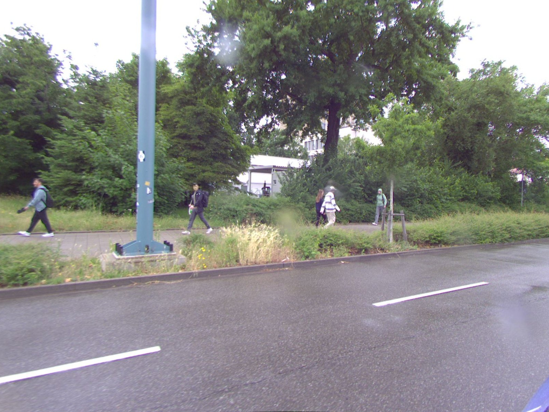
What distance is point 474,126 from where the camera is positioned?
79.6 ft

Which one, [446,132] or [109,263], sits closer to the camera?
[109,263]

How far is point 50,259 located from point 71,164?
1057cm

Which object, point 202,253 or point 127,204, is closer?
point 202,253

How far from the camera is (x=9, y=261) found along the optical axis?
230 inches

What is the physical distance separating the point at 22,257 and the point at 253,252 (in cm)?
419

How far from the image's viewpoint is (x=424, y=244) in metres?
10.7

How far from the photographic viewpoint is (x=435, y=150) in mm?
26146

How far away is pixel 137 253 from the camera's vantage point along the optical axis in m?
6.94

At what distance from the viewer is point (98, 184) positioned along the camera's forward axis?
1380 cm

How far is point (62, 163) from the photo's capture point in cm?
1578

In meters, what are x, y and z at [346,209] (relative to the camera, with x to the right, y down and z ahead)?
(3.62, 0.18, 16.83)

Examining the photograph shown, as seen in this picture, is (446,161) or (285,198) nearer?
(285,198)

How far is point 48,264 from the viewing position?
6.03m

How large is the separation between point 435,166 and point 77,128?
22921 mm

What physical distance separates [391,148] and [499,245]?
19.3ft

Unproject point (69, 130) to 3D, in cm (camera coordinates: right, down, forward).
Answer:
(-918, -326, 1571)

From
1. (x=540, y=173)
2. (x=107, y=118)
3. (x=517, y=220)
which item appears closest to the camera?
(x=517, y=220)

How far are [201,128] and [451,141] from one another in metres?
18.8

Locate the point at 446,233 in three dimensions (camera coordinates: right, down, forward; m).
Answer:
(5.63, 0.86, 10.88)

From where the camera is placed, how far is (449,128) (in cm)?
2366

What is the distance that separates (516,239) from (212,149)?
1794 cm

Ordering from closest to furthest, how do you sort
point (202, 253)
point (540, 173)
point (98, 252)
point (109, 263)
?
point (109, 263)
point (202, 253)
point (98, 252)
point (540, 173)
